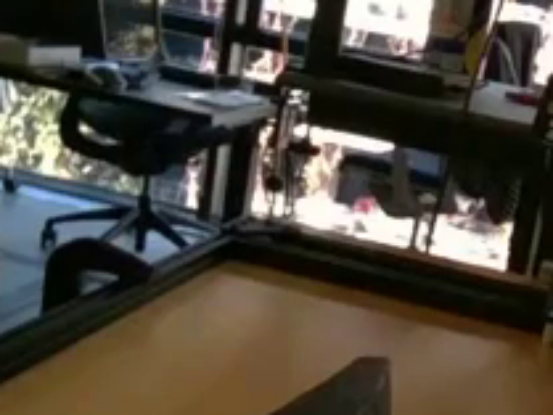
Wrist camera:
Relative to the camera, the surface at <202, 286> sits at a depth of 29.1 in.
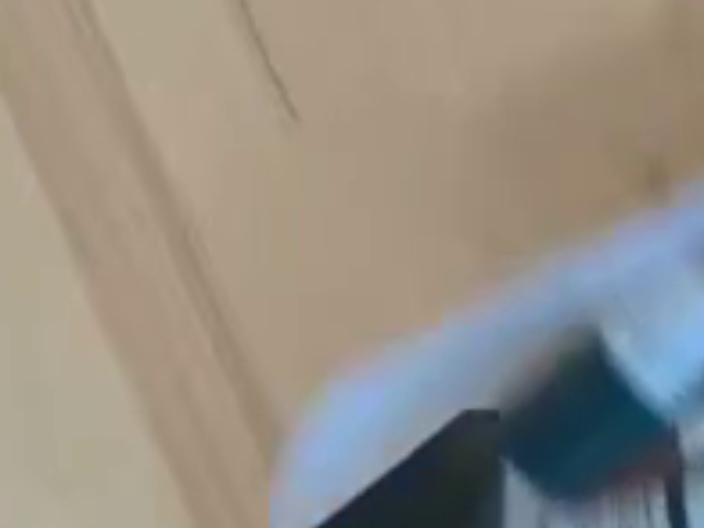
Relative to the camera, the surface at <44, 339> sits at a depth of 9.0 in.
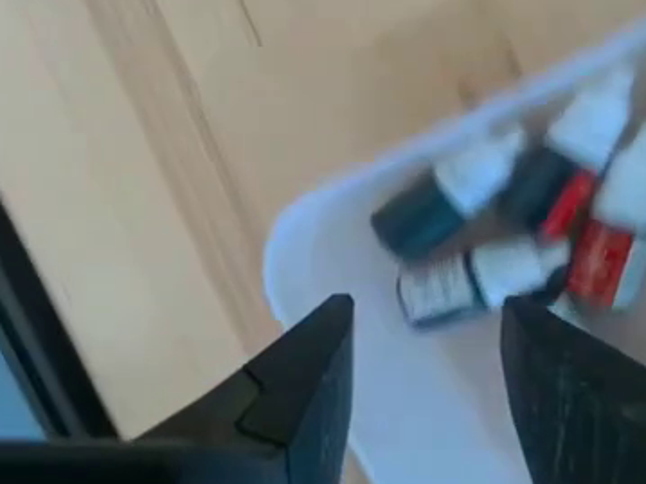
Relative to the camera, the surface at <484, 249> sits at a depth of 6.5 in.
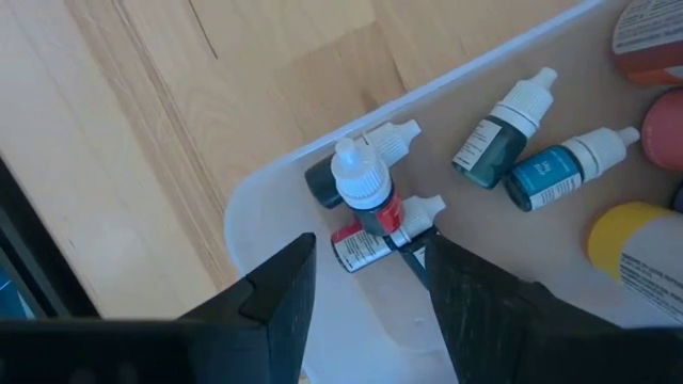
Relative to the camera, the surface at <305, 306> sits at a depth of 3.4 in.
